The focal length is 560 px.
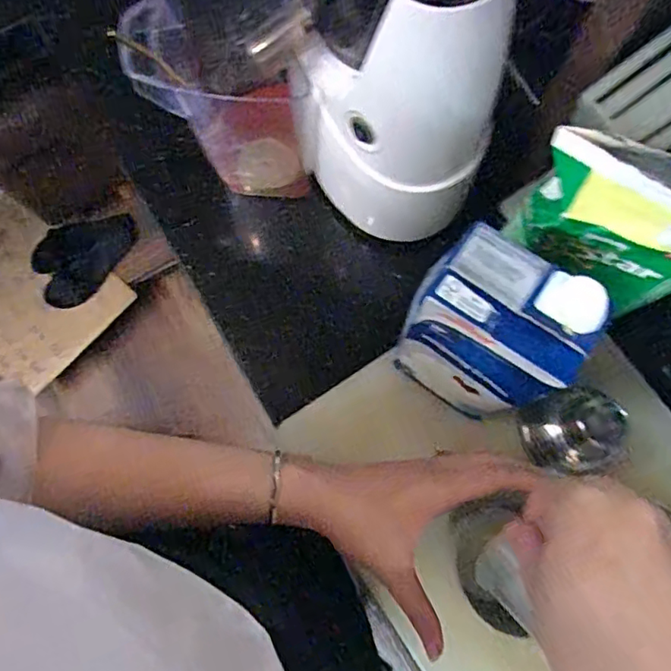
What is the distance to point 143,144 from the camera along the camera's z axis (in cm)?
50.0

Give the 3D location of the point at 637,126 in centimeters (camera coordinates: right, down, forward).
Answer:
(19.6, -13.6, 36.5)

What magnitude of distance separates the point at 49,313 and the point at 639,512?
4.252ft

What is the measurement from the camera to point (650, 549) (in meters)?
0.228

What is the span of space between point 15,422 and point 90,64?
0.880 feet

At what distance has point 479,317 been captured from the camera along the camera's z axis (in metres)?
0.316

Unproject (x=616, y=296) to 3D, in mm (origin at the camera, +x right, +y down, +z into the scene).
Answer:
(206, -29, 413)

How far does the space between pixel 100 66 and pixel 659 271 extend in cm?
42.3

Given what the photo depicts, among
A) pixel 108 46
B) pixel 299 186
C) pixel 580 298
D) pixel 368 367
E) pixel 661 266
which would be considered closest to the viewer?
pixel 580 298

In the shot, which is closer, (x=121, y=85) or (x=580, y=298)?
(x=580, y=298)

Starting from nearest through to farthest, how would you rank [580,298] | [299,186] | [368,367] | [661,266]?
[580,298] → [661,266] → [368,367] → [299,186]

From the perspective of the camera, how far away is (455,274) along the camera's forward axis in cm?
32.0

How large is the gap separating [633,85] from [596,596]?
0.319 meters

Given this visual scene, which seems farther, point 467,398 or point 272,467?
point 467,398

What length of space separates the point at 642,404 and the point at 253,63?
15.89 inches

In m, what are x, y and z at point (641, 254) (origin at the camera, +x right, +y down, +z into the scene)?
(0.200, -0.053, 0.367)

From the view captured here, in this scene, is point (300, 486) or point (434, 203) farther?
point (434, 203)

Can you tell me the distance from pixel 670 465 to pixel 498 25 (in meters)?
0.355

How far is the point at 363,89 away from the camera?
0.376 meters

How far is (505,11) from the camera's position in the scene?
1.089 ft

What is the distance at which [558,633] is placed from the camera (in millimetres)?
227

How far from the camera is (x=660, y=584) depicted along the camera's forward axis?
0.702ft

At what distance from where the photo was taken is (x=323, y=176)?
54.7 centimetres
